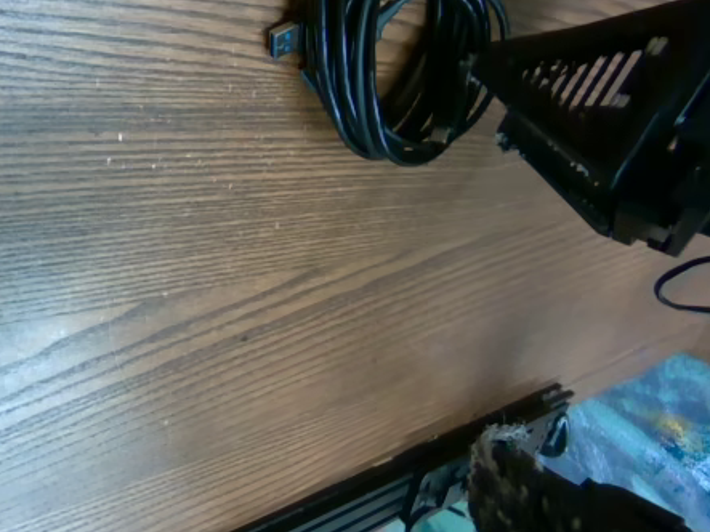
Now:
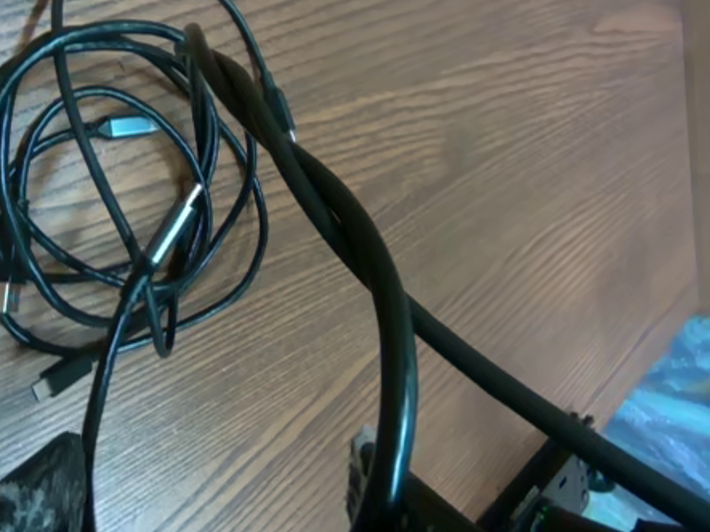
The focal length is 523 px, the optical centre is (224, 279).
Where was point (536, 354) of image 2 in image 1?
[562, 318]
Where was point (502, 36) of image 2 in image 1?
out of view
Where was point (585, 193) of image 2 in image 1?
hidden
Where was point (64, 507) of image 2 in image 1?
on the gripper
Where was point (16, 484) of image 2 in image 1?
on the gripper
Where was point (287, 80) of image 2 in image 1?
out of view
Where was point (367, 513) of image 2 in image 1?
on the gripper
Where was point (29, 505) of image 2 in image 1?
on the gripper
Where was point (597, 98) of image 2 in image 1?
out of view
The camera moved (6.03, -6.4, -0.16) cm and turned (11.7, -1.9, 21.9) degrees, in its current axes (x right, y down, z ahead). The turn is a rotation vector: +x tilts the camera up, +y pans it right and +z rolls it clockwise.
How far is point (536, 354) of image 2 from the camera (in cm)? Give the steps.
Match in image 1: (562, 318)
Lens distortion: small
Without the rotation = (562, 318) rotated by (-11.7, 1.9, -21.9) degrees = (601, 289)
Shift in x = 601 - 536 = 65 px
Pixels from centre = 601 - 224 = 377 px
Depth = (focal length * move right - pixels from centre * move ahead) / shift = (523 * 6.03 - 377 * (-0.16)) / 65 = (3153.69 - (-60.32)) / 65 = 3214.01 / 65 = 49.4 cm
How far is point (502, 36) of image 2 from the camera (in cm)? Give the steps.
Match in image 1: out of view, so can't triangulate
Depth by eye ~ 43.2 cm
